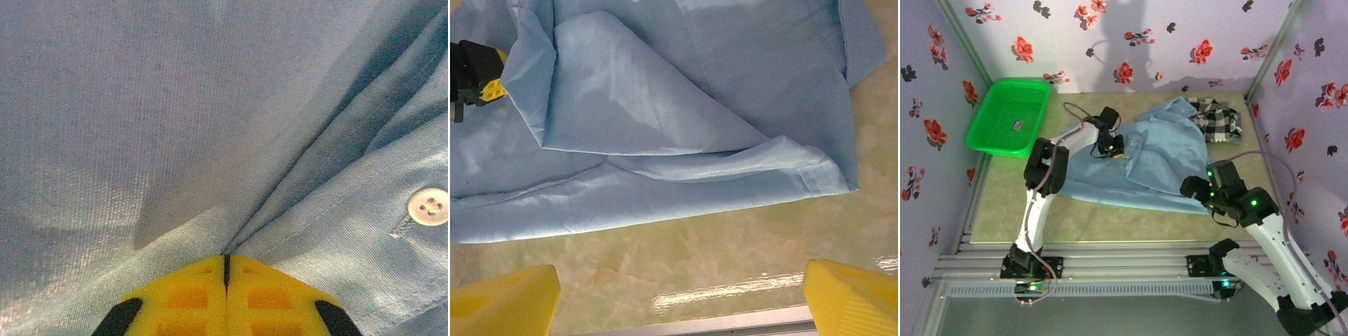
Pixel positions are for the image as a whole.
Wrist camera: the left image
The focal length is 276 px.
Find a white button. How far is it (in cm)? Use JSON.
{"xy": [428, 205], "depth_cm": 8.1}
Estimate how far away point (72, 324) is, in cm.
8.0
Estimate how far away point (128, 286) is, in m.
0.083
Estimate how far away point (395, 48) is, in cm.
9.2
